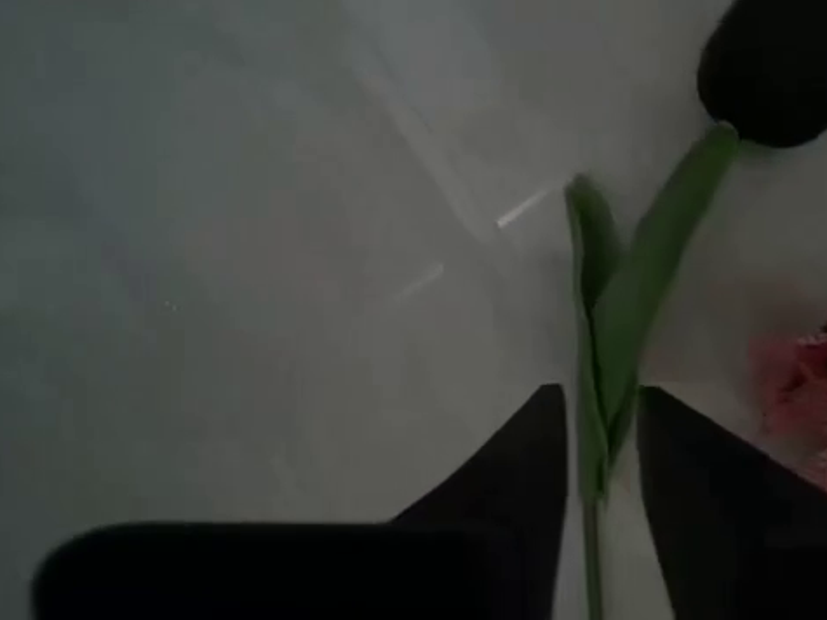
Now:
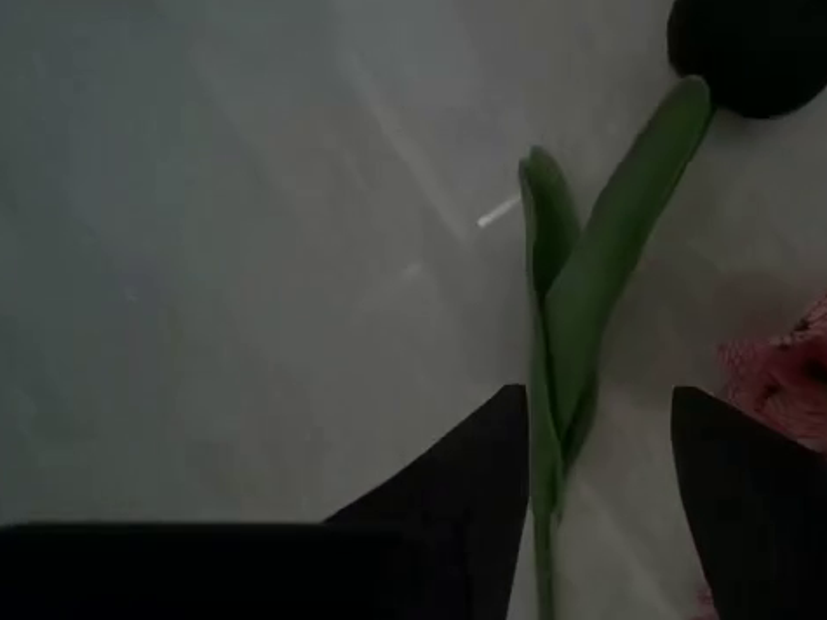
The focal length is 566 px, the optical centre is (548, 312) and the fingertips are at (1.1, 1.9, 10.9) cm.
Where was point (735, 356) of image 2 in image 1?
[764, 353]
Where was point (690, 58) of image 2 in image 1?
[718, 102]
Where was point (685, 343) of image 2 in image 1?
[717, 342]
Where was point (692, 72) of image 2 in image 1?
[721, 117]
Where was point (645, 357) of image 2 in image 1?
[679, 354]
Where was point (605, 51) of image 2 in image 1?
[635, 83]
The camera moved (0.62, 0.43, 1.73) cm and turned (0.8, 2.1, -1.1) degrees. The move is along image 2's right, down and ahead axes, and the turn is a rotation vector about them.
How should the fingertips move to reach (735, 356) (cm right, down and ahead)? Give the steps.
Match in image 1: (764, 353)
Lens distortion: small
Without the rotation = (764, 353) rotated by (-0.8, -2.1, 1.1) degrees = (740, 364)
Disparity in y = 364 - 356 = 8 px, too small to triangulate
Depth ~ 12.9 cm
Right of the camera = (x - centre x) * depth / focal length = (735 - 548) * 12.9 / 566 = 4.3 cm
Down from the camera = (y - centre y) * depth / focal length = (356 - 312) * 12.9 / 566 = 1.0 cm
From the fingertips = (right, down, depth) - fingertips = (4.3, 1.0, 12.9) - (1.1, 1.9, 10.9) = (3.2, -0.9, 2.0) cm
Between the fingers? no
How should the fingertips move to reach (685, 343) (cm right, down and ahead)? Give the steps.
Match in image 1: (717, 342)
Lens distortion: small, but the shift is too small to rely on once the turn is undone
Depth ~ 13.9 cm
Right of the camera = (x - centre x) * depth / focal length = (685 - 548) * 13.9 / 566 = 3.4 cm
Down from the camera = (y - centre y) * depth / focal length = (343 - 312) * 13.9 / 566 = 0.8 cm
From the fingertips = (right, down, depth) - fingertips = (3.4, 0.8, 13.9) - (1.1, 1.9, 10.9) = (2.3, -1.1, 3.0) cm
Between the fingers? no
